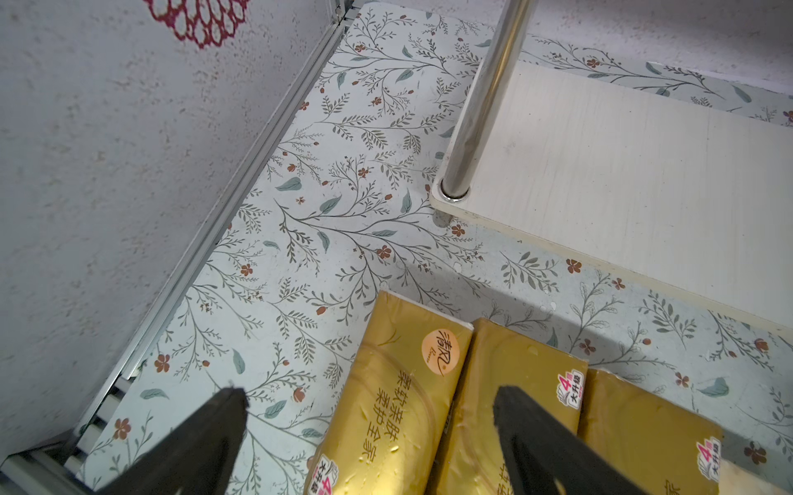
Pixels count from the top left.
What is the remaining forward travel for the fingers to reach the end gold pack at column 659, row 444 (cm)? 4.7 cm
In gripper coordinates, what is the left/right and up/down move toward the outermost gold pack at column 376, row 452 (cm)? Left: 0.1 cm, down: 11.8 cm
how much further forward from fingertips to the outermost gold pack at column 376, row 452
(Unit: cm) 4.8 cm
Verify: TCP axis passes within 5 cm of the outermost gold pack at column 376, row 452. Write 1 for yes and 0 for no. 0
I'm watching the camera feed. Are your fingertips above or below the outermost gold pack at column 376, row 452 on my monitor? Above
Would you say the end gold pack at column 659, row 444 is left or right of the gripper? Right
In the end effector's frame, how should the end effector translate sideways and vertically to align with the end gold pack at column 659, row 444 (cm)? Right: 18.9 cm, down: 10.8 cm
